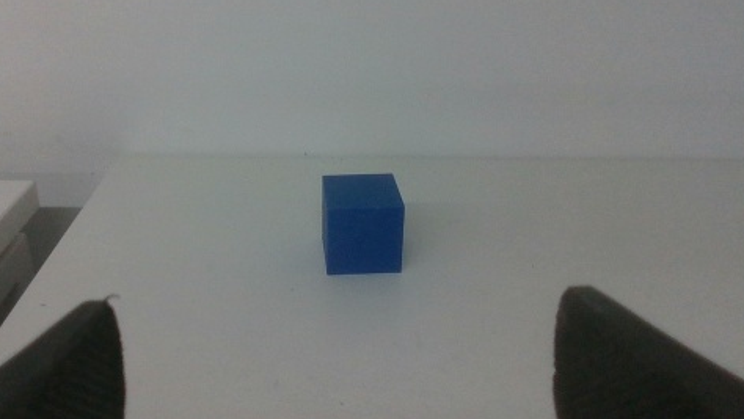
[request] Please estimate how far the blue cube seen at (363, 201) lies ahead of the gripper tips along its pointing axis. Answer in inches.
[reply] 12.1
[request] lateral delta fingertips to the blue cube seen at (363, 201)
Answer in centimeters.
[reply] right by 2.7
